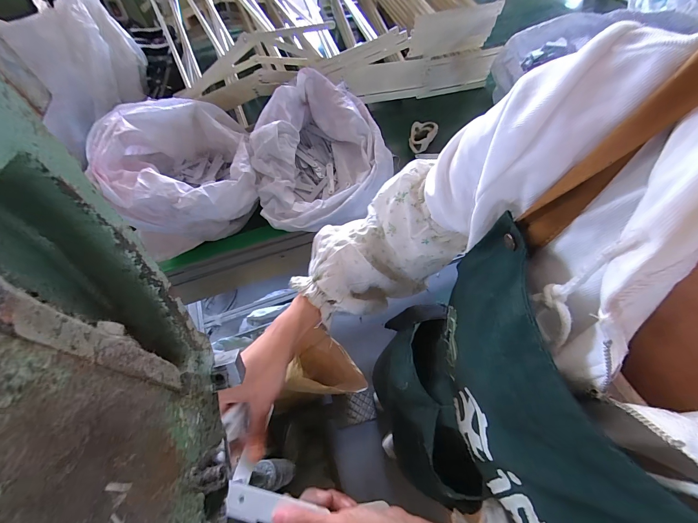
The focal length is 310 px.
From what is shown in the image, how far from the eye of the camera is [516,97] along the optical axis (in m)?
0.20

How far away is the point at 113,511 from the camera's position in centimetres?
10.2

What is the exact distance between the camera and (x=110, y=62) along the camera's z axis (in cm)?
81.3

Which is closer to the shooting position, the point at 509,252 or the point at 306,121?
the point at 509,252

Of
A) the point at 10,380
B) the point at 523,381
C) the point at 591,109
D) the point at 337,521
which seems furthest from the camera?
the point at 337,521

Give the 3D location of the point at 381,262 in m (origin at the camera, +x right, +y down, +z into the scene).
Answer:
(0.041, 0.001, 0.391)

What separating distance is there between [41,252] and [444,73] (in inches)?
40.87

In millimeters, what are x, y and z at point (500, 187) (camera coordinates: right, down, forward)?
(104, -51, 214)

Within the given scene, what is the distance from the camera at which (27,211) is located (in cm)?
13.2

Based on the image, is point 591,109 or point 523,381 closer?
point 591,109

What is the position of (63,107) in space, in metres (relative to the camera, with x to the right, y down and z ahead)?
(-0.721, -0.389, 0.785)

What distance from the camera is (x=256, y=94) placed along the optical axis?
845 millimetres

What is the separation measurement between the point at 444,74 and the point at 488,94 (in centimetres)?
19.0

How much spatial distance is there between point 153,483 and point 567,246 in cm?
24.6

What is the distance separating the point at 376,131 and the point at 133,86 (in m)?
0.70

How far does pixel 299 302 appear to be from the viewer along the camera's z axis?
336 mm

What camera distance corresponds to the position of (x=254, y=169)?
68.1 cm

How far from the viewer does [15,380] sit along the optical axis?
83 millimetres

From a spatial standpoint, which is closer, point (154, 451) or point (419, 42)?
point (154, 451)

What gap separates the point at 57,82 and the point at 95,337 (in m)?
1.01

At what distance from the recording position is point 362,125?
0.71 metres

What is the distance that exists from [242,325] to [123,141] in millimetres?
933

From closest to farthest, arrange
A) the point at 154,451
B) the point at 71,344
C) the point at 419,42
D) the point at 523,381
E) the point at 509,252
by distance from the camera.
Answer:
the point at 71,344, the point at 154,451, the point at 523,381, the point at 509,252, the point at 419,42
